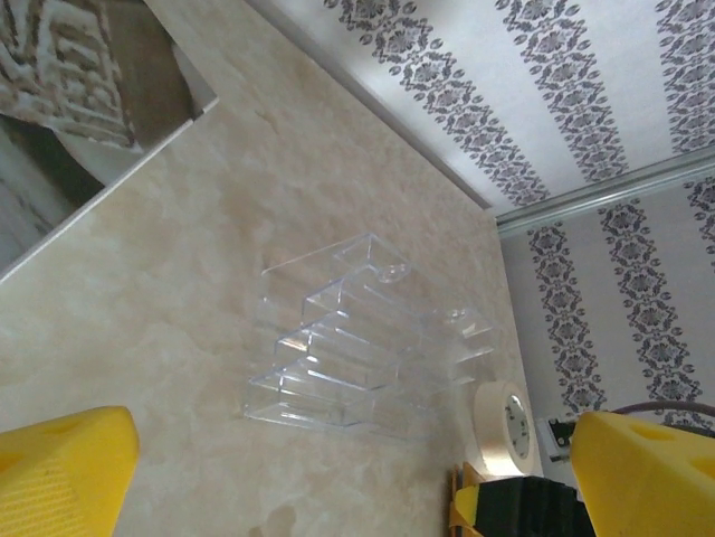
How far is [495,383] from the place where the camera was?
0.580 m

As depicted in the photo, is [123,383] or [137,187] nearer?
[123,383]

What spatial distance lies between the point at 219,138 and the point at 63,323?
0.568 feet

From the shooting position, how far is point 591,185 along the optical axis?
2.653 feet

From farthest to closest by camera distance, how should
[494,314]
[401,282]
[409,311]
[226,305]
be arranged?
1. [494,314]
2. [401,282]
3. [409,311]
4. [226,305]

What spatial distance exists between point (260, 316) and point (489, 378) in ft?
1.409

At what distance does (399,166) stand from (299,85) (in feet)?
0.602

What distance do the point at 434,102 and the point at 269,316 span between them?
1.316ft

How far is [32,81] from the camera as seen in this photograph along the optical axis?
7.38 inches

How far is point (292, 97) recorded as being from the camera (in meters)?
0.410

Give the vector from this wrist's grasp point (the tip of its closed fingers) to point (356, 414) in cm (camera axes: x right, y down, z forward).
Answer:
(0.5, 8.5, 27.6)

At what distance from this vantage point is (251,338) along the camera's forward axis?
300mm

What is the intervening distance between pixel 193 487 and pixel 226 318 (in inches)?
3.94

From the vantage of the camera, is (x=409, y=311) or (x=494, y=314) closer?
(x=409, y=311)

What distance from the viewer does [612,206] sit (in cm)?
80.7

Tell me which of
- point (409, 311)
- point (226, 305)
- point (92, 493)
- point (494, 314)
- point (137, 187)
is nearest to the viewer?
point (92, 493)

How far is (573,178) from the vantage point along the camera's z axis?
31.02 inches

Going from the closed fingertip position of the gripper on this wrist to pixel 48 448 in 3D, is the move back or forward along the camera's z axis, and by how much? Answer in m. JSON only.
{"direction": "back", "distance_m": 0.022}

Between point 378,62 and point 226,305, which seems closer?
point 226,305

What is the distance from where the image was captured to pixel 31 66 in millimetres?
189

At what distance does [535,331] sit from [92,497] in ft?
2.823

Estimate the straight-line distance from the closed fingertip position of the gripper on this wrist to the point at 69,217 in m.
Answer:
0.162

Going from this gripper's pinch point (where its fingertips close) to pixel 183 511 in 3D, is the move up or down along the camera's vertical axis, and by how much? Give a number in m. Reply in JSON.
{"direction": "down", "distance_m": 0.094}

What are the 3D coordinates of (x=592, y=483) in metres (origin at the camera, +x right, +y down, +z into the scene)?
(0.049, 0.042, 0.087)

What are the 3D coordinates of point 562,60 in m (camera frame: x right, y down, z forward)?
(0.257, -0.256, 0.527)

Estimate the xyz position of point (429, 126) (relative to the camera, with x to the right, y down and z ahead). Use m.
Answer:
(0.113, -0.207, 0.625)

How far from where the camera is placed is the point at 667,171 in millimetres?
741
